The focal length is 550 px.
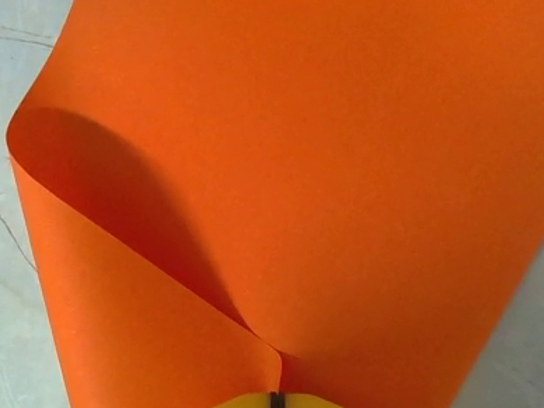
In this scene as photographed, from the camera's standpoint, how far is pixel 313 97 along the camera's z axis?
9.2cm

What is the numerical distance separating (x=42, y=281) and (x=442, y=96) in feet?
0.266

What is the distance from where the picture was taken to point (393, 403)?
8.9cm

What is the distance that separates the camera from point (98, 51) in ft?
0.346

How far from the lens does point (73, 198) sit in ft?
0.348

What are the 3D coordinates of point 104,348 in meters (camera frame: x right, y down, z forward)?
(-0.031, 0.027, 0.102)

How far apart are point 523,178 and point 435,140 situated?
0.014 meters

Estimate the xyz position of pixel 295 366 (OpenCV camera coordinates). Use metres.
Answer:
(0.004, 0.028, 0.094)

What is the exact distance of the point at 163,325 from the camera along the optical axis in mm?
100

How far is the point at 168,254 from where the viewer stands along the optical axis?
0.334 ft

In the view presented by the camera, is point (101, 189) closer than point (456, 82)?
No

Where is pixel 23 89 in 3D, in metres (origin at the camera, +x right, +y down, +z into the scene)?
(-0.051, -0.024, 0.113)

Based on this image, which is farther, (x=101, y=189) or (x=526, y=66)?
(x=101, y=189)

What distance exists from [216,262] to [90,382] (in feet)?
0.111

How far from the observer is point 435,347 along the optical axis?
8.7 centimetres

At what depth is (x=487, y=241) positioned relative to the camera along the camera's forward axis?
84 mm

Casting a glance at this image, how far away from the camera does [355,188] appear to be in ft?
0.296

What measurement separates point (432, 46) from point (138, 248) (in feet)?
0.204

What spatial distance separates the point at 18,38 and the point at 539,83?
0.098m

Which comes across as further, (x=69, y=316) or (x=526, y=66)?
(x=69, y=316)

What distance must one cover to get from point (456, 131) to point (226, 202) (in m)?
0.040
